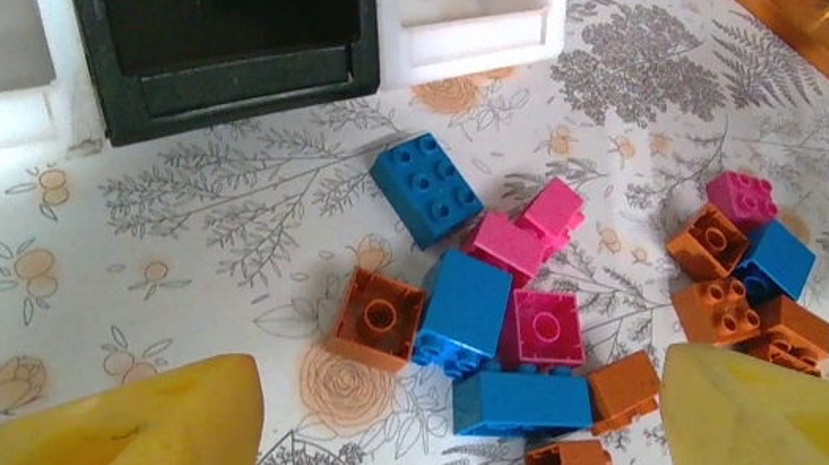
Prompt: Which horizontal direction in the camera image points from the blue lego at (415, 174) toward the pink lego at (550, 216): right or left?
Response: Right.

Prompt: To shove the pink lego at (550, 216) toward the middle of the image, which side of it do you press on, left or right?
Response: Right.

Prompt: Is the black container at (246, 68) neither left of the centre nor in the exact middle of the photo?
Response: No.

